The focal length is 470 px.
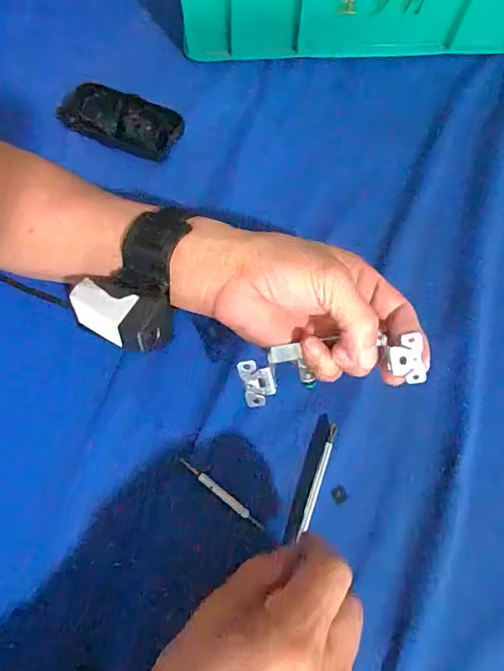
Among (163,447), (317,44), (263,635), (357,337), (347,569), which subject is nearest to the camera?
(263,635)

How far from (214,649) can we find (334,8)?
1.626 feet

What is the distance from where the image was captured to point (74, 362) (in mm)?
398

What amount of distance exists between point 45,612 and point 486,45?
2.059 ft

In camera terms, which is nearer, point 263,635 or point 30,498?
point 263,635

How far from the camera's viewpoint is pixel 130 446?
1.238 ft

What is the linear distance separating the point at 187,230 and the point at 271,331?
0.275 feet

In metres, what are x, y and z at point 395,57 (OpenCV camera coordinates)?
(0.153, -0.298, 0.468)

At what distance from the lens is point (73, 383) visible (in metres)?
0.40

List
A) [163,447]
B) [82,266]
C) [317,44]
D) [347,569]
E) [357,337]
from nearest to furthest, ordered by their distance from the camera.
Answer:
[347,569], [357,337], [82,266], [163,447], [317,44]

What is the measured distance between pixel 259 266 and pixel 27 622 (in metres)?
0.28

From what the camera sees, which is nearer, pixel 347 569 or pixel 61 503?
pixel 347 569

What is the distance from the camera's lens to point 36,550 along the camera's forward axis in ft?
1.18

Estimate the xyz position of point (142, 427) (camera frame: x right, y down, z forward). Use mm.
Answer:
(-86, 69, 382)

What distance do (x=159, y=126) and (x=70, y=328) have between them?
20.1 centimetres

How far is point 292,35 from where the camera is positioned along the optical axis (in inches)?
17.26

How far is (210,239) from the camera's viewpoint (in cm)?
29.1

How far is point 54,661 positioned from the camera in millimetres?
321

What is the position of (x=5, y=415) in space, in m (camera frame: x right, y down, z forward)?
(-0.203, 0.062, 0.397)

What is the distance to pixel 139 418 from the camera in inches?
15.10

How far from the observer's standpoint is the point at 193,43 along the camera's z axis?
44.1cm

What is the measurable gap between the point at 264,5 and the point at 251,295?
0.31m

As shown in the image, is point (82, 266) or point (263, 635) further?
point (82, 266)
